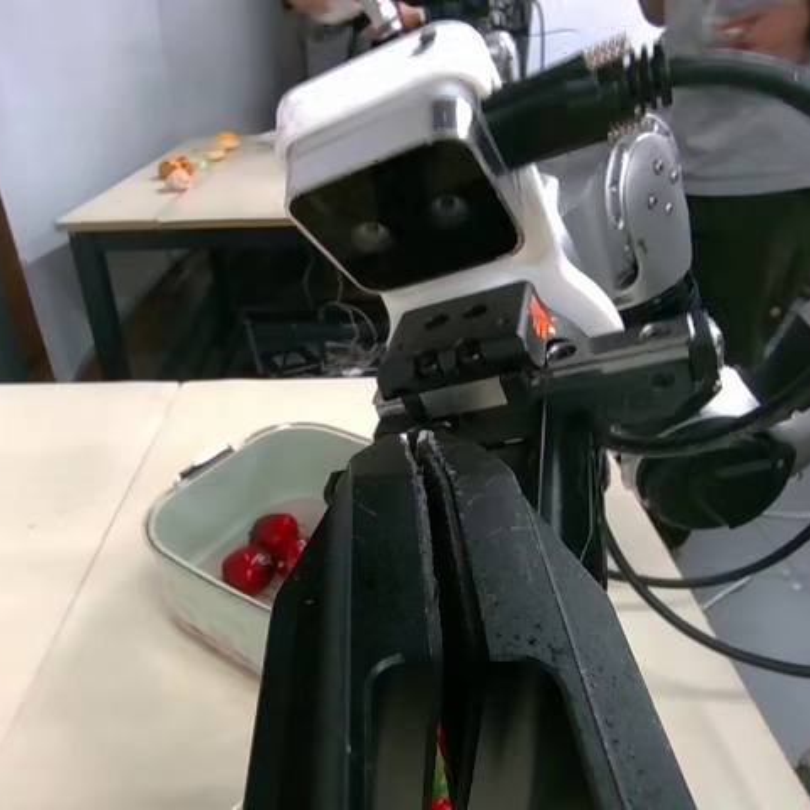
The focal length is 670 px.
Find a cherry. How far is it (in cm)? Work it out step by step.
Location: (247, 566)
Edges: (232, 552), (265, 586)
Size in the image = sqrt((265 - 232)^2 + (586 - 552)^2) = 47 px
Actual size ≈ 2.9 cm
Distance from the camera = focal length * actual size / size in the image = 670 * 2.9 / 47 = 41.3 cm
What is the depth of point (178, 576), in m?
0.36
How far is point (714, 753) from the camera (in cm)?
31.4
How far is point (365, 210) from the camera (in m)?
0.14
